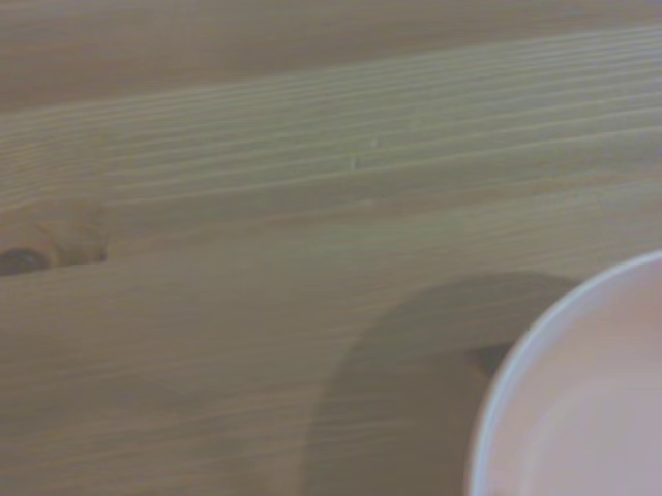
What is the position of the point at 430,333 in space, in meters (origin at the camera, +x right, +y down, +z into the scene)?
(0.031, 0.025, 0.196)

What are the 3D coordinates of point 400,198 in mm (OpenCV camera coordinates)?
(24, -17, 209)

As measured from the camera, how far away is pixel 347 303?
0.20 m

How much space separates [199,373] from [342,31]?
12.9 centimetres

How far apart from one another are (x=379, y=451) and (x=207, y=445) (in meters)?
0.05

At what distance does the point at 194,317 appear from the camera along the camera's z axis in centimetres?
19.6

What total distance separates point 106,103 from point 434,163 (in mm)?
113

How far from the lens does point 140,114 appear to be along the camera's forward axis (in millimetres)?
217

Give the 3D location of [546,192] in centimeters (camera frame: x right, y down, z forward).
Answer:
(7.2, -1.9, 21.1)

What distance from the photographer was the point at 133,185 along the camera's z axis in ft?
0.69

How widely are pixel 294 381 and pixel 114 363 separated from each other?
0.177ft

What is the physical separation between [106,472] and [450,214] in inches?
5.12

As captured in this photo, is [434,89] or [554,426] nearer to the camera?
[554,426]

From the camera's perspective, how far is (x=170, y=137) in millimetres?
214

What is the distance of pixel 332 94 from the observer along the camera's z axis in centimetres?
22.0

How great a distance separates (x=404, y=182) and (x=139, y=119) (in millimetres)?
92

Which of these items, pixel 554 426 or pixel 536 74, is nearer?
pixel 554 426

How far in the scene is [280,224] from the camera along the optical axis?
20.6cm

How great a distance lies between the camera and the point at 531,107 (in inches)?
8.66

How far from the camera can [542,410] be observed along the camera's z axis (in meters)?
0.18
